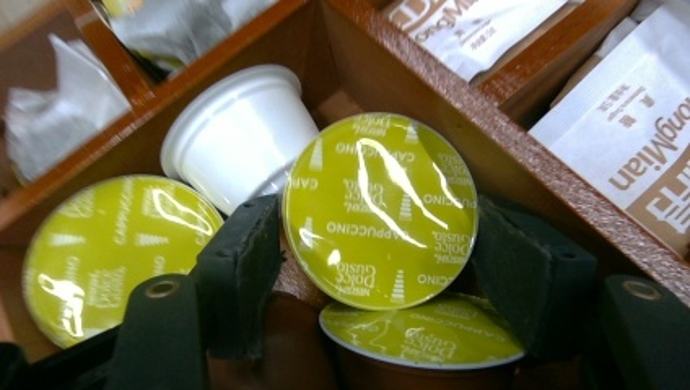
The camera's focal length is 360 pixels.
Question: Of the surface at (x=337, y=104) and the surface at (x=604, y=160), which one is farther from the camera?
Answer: the surface at (x=337, y=104)

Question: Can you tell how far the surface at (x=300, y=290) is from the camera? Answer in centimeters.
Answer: 10.4 cm

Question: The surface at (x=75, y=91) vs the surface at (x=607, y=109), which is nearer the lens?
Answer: the surface at (x=607, y=109)

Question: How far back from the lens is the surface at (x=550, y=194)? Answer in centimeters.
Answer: 7.9 cm

